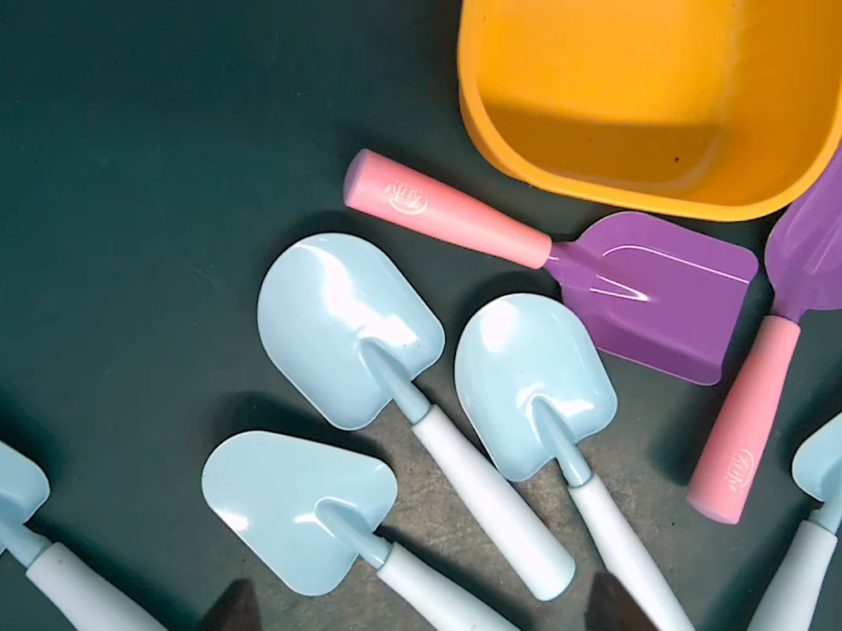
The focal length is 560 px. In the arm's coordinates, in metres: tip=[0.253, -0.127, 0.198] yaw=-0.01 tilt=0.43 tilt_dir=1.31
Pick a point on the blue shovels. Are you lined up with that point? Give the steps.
Blue shovels: at (348, 322)
Where the gripper would land: (384, 340)
Gap right in the image ≈ -0.017 m
Gap up in the image ≈ 0.009 m
Image right, in the arm's axes = (cos(yaw), sin(yaw)) = (cos(-0.01), sin(-0.01)) = (1.000, -0.010)
Image up, in the arm's axes = (-sin(yaw), cos(yaw)) = (0.010, 1.000)
Move = gap right * image right + gap up * image up = -0.017 * (1.000, -0.010) + 0.009 * (0.010, 1.000) = (-0.017, 0.009) m
Target = tip + move = (0.253, -0.127) + (-0.017, 0.009) = (0.236, -0.118) m
Length of the move = sqrt((-0.017)^2 + 0.009^2) = 0.019 m
Lined up (within 0.02 m)? 0.019 < 0.02, so yes
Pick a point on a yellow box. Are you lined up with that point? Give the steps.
Yellow box: at (671, 204)
Where the gripper would land: (384, 340)
Gap right in the image ≈ 0.114 m
Gap up in the image ≈ 0.061 m
Image right, in the arm's axes = (cos(yaw), sin(yaw)) = (cos(-0.01), sin(-0.01)) = (1.000, -0.010)
Image up, in the arm's axes = (-sin(yaw), cos(yaw)) = (0.010, 1.000)
Move = gap right * image right + gap up * image up = 0.114 * (1.000, -0.010) + 0.061 * (0.010, 1.000) = (0.115, 0.060) m
Target = tip + move = (0.253, -0.127) + (0.115, 0.060) = (0.368, -0.067) m
Length of the move = sqrt(0.115^2 + 0.060^2) = 0.130 m
Lined up (within 0.02 m)? 0.130 >= 0.02, so no
